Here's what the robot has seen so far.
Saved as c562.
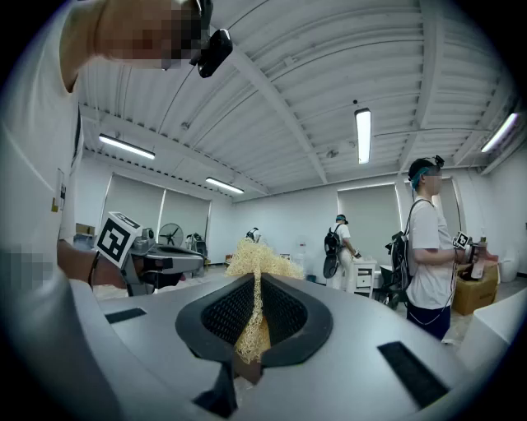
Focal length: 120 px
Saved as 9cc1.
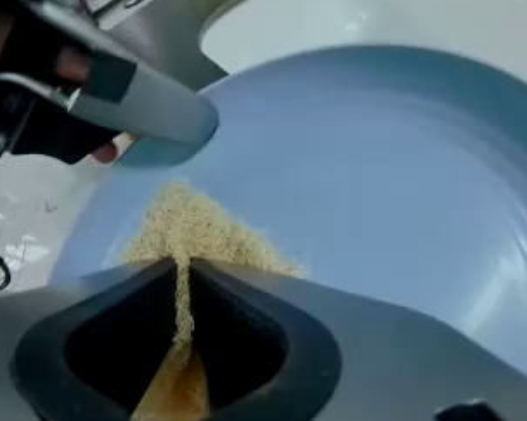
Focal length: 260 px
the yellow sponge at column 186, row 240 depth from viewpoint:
0.12 metres
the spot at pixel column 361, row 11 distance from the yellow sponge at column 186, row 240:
0.37 metres
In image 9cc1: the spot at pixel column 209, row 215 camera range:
0.12 metres
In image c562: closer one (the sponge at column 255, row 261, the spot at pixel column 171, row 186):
the sponge at column 255, row 261
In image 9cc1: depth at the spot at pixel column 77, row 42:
0.06 metres
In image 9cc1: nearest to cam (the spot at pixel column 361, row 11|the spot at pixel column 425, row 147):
the spot at pixel column 425, row 147
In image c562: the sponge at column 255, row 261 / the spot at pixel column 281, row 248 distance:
3.58 metres
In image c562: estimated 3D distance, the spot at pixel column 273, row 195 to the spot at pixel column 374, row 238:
3.09 metres
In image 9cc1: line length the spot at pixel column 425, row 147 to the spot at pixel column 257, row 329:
0.12 metres
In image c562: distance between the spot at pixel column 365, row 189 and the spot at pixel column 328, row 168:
1.21 metres
